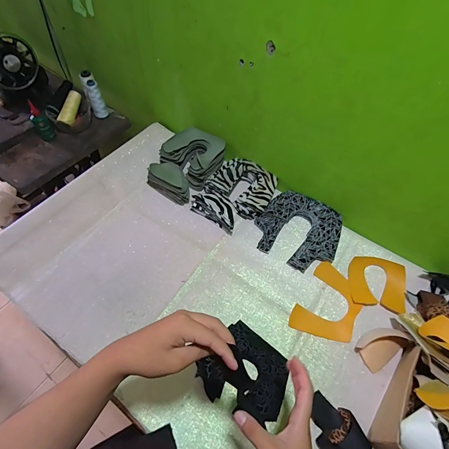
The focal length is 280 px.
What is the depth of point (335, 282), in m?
0.599
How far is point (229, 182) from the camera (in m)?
0.728
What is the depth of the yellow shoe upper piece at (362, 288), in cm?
62.7
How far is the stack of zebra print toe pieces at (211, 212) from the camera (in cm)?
70.4
